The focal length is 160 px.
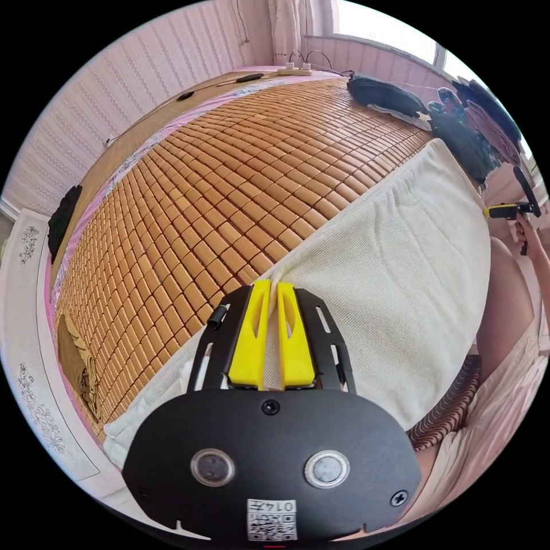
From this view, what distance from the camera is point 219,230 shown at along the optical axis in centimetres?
20.7

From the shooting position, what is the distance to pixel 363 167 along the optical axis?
8.05 inches

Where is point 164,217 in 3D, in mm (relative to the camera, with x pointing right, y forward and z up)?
(-193, 221, 107)

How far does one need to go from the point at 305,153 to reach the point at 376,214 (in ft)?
0.546

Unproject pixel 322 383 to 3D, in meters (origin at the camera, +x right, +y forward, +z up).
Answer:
(0.018, 0.057, -0.042)

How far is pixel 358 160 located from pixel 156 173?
41.9 cm

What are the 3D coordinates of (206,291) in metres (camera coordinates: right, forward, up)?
(-0.088, 0.186, -0.013)

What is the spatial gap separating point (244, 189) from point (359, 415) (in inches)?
10.60

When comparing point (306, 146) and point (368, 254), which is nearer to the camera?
point (368, 254)

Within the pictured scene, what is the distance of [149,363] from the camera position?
0.171 metres

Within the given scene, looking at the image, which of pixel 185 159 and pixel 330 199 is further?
pixel 185 159

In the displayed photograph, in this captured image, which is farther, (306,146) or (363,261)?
(306,146)

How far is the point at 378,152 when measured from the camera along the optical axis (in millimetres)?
212

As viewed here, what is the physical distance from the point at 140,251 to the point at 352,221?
0.323 meters

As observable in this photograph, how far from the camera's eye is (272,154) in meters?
0.229

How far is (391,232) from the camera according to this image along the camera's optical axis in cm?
16.0

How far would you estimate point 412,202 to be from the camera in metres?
0.165

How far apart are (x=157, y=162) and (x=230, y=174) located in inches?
9.94

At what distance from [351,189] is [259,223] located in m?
0.143

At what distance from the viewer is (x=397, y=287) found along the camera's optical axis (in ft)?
0.499

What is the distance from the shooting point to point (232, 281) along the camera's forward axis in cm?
18.5
